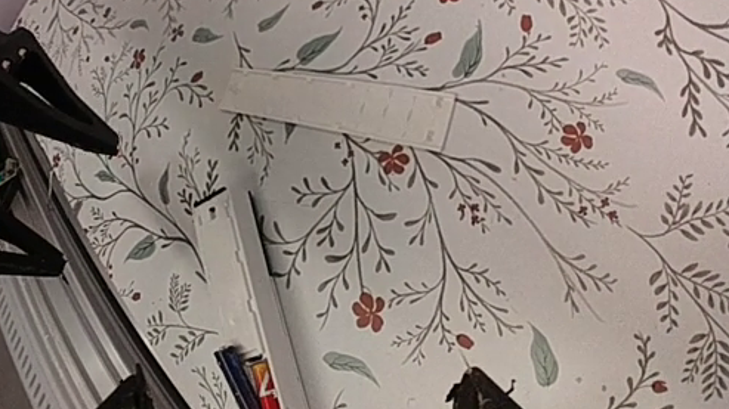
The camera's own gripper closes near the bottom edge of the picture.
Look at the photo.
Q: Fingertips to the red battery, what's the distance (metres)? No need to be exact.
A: Approximately 0.14 metres.
